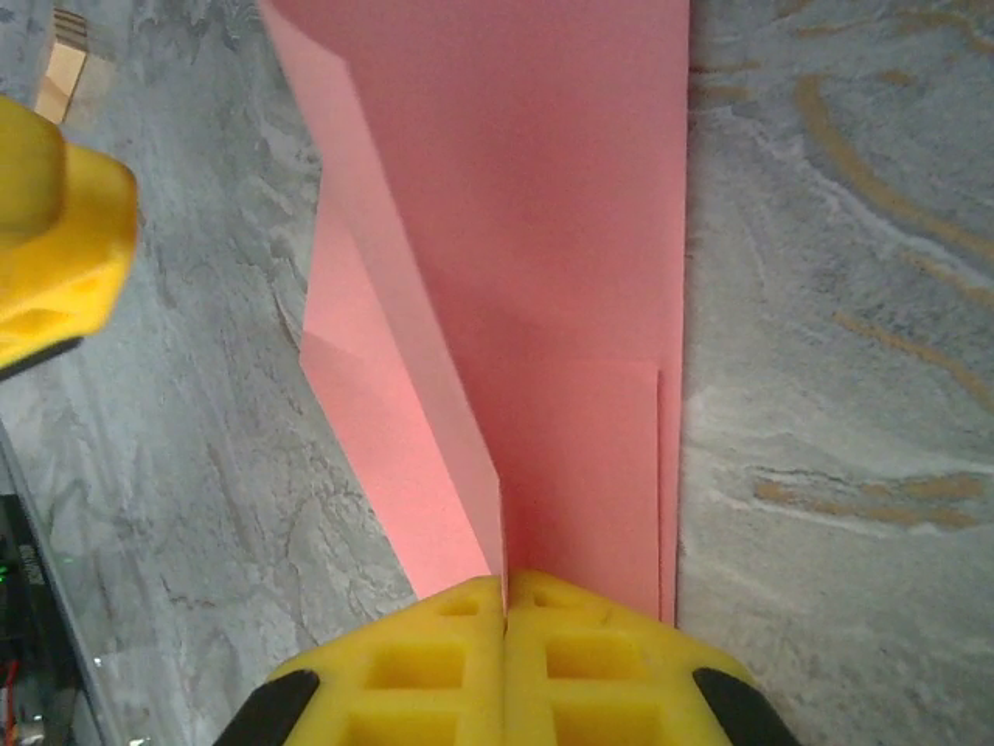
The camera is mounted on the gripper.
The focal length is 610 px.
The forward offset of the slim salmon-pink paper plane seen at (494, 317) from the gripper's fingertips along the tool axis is 3cm.
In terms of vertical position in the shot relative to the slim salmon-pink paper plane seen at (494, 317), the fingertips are further down.
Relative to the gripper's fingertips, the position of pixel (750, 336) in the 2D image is higher.
